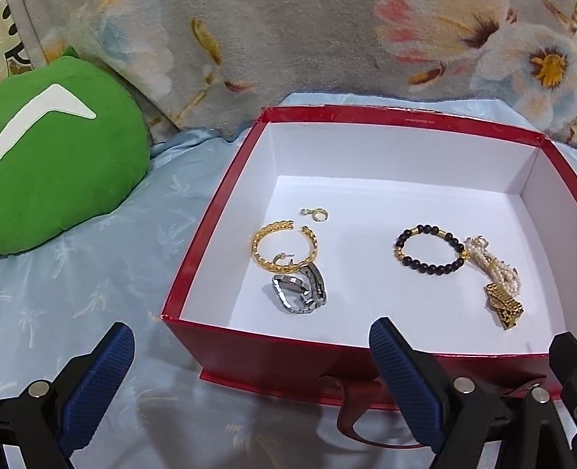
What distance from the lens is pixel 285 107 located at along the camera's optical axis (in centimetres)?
29.4

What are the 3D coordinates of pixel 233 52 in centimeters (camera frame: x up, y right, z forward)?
(23.5, -6.5, 34.6)

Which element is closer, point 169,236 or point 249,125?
point 169,236

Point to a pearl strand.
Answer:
(497, 267)

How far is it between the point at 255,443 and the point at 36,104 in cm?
47.4

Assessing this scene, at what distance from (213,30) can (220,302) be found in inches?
12.84

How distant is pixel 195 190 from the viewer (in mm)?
351

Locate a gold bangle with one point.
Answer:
(285,247)

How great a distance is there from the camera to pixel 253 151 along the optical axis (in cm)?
27.4

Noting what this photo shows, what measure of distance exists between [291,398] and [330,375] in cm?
6.1

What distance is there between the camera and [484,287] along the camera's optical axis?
0.779 feet

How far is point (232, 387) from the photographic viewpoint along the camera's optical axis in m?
0.201

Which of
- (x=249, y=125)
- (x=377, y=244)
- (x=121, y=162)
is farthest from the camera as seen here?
(x=249, y=125)

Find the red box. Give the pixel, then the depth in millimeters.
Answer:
(194,255), 179 millimeters

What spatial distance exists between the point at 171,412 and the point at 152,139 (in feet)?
1.387

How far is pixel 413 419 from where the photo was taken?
0.073 meters

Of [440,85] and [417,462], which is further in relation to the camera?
[440,85]

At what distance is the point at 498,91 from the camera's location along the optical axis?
32.9 cm

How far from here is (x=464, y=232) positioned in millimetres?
279

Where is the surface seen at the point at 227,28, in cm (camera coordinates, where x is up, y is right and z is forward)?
(25.6, -6.7, 31.9)

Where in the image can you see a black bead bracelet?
(428,250)
